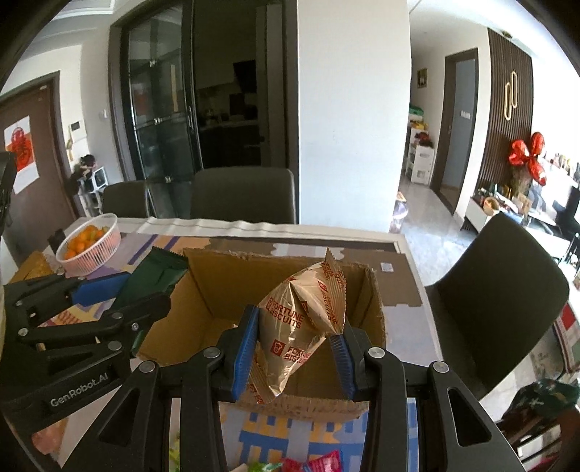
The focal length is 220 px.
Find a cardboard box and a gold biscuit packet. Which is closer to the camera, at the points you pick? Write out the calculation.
Cardboard box: at (210, 297), depth ≈ 31.3 cm
Gold biscuit packet: at (305, 308), depth ≈ 9.8 cm
Depths: 9.8 < 31.3
Closer to the camera: gold biscuit packet
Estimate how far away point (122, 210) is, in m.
0.719
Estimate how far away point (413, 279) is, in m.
0.423
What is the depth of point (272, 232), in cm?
57.1
